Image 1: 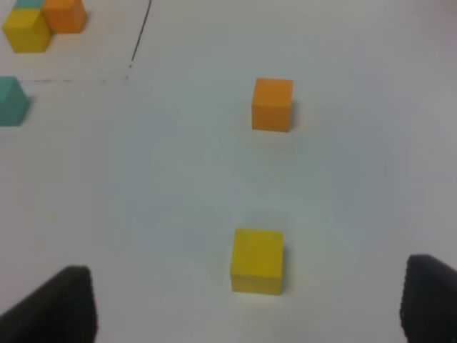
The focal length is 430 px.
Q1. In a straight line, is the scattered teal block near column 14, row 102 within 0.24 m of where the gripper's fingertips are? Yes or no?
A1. no

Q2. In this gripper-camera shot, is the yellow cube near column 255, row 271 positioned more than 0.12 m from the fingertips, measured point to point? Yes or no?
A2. yes

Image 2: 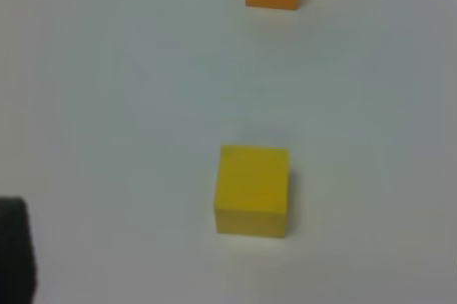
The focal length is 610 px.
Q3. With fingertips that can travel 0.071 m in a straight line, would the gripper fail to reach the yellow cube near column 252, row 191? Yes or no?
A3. yes

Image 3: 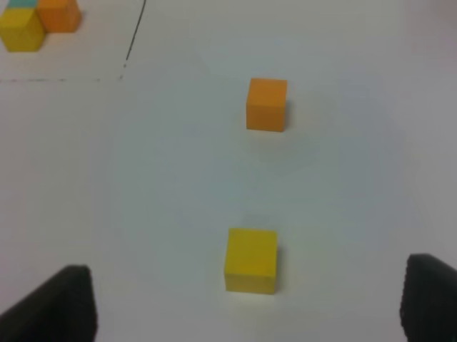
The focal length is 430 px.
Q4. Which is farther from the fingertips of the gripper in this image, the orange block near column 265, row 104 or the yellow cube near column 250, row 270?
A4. the orange block

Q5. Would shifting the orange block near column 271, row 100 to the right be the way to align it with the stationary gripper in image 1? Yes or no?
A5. no

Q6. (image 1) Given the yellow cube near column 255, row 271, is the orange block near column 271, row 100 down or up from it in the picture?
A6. up

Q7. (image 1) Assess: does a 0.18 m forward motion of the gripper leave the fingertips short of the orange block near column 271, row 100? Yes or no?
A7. yes

